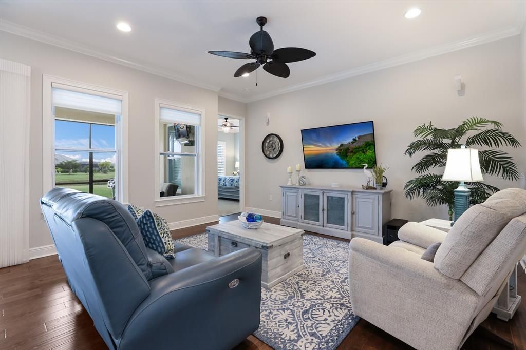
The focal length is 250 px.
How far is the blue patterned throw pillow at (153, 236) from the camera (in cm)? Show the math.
Edge pixels: (147, 209), (167, 258)
Actual size ≈ 34.5 cm
Size in pixels = √((167 − 147)² + (258 − 209)²) = 53 px
Distance = focal length × actual size / size in pixels = 250 × 34.5 / 53 = 162.7 cm
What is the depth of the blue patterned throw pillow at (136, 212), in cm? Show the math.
Edge pixels: (128, 205), (141, 215)
Actual size ≈ 12.7 cm
Size in pixels = √((141 − 128)² + (215 − 205)²) = 16 px
Distance = focal length × actual size / size in pixels = 250 × 12.7 / 16 = 198.4 cm
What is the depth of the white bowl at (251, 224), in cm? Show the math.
Edge pixels: (238, 220), (262, 225)
Actual size ≈ 26.8 cm
Size in pixels = √((262 − 238)² + (225 − 220)²) = 25 px
Distance = focal length × actual size / size in pixels = 250 × 26.8 / 25 = 268.0 cm
